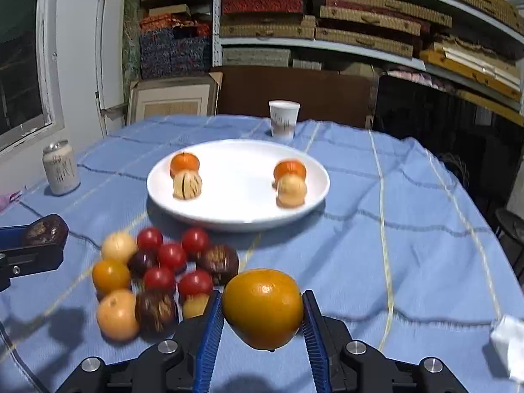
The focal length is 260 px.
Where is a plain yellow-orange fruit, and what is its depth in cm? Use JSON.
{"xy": [260, 301], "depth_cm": 10.5}
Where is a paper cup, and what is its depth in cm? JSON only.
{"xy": [283, 111], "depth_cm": 55.4}
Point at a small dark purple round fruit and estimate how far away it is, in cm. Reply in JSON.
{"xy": [155, 307], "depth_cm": 18.6}
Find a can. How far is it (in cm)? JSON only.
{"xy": [59, 155], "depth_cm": 34.1}
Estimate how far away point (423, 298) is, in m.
0.228
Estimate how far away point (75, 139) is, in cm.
120.0
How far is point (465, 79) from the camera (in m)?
0.940
